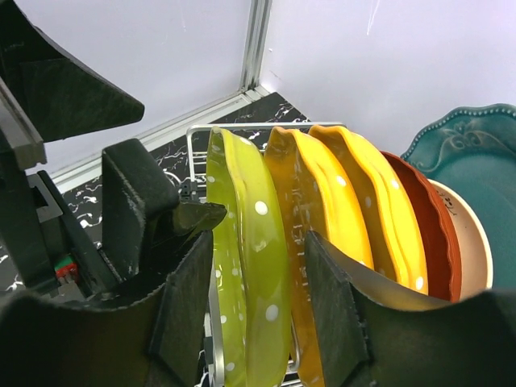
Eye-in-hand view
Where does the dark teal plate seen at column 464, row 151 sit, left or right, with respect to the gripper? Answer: Right, I think.
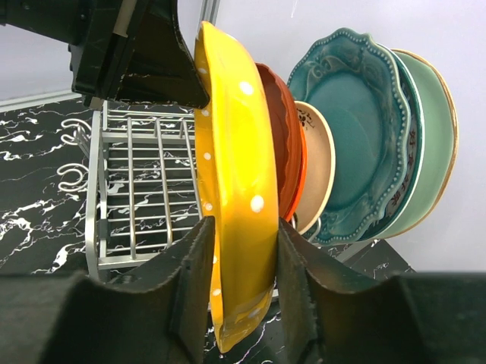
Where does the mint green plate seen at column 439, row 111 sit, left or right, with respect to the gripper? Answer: Right, I think.
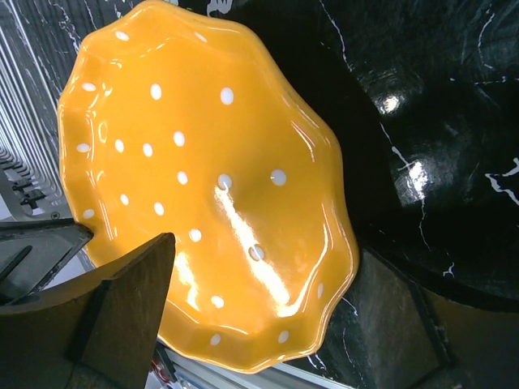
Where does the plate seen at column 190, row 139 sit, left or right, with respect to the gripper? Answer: Left, I think.
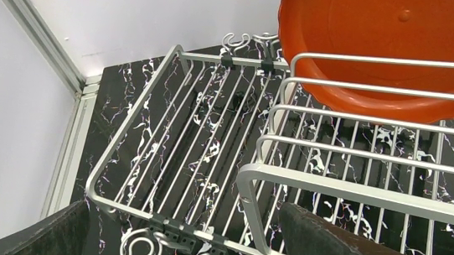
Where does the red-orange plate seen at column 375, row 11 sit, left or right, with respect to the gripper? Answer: Right, I think.
